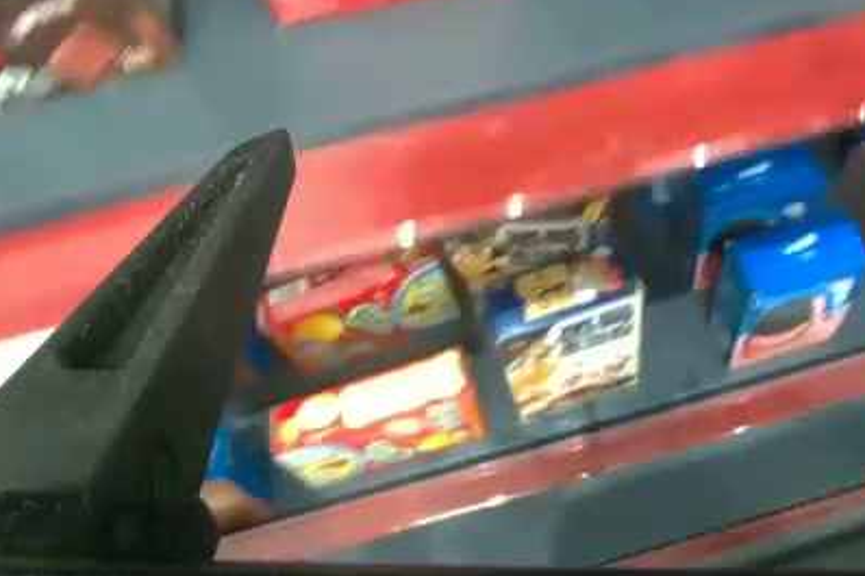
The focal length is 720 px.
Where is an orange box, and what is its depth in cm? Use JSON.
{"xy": [398, 414], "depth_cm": 52.2}
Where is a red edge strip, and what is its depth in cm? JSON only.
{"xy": [587, 138], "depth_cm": 26.8}
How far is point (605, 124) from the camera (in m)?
0.267
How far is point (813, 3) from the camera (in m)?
0.269
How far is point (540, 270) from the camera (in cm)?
50.6
